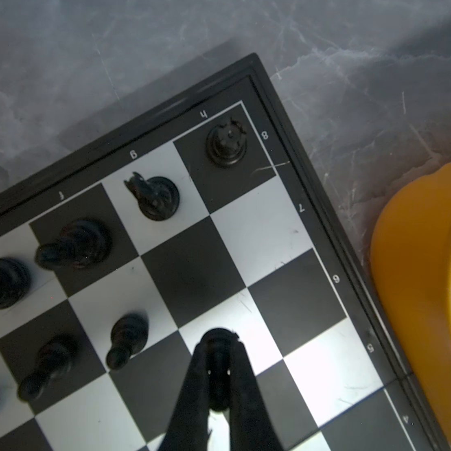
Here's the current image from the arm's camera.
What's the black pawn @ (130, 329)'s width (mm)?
Just about 14 millimetres.
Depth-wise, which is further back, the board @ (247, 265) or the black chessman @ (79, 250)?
The board is the more distant one.
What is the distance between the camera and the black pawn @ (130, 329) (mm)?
115 millimetres or so.
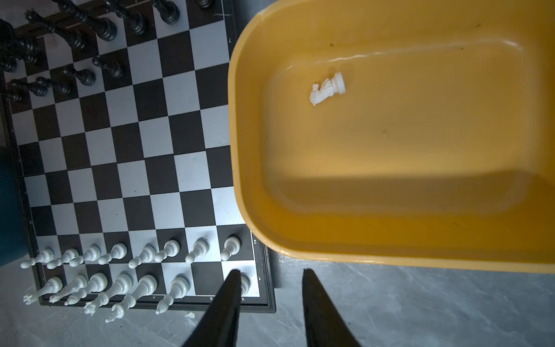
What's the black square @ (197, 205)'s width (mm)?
Just about 34 millimetres.
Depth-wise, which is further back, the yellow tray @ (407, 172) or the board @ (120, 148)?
The board is the more distant one.
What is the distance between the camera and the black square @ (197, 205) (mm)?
199 millimetres or so.
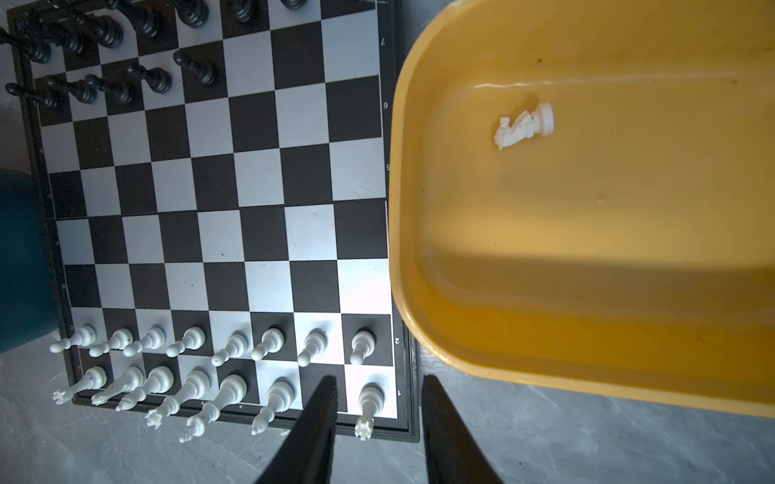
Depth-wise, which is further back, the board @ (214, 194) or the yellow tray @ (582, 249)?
The board is the more distant one.
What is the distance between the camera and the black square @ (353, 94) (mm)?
173 millimetres or so.
